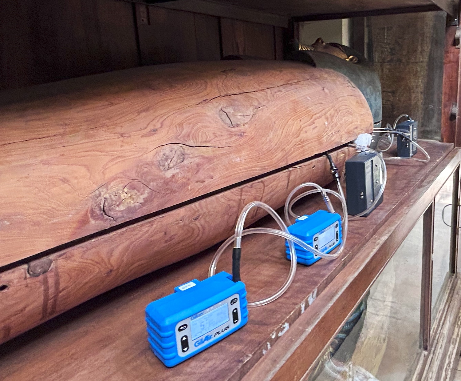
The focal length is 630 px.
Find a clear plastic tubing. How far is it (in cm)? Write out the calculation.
Pixel: (293, 257)
Opposite edges: (211, 262), (342, 250)
Apparent span = sqrt((342 - 211)^2 + (262 - 250)^2) = 132 px
Real span: about 15.7 cm
Depth = focal length * real span / apparent span = 630 * 15.7 / 132 = 74.9 cm
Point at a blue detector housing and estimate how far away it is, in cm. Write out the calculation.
Pixel: (195, 317)
Opposite edges: (149, 344), (244, 287)
Apparent span = sqrt((244 - 149)^2 + (344 - 287)^2) = 111 px
Real span: about 11.1 cm
Depth = focal length * real span / apparent span = 630 * 11.1 / 111 = 63.0 cm
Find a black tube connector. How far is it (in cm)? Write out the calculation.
Pixel: (236, 263)
Opposite edges: (235, 281), (236, 247)
Apparent span = sqrt((236 - 235)^2 + (281 - 247)^2) = 34 px
Real span: about 3.8 cm
Depth = focal length * real span / apparent span = 630 * 3.8 / 34 = 70.4 cm
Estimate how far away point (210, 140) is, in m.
0.77
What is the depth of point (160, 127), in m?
0.74
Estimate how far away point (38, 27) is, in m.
0.86
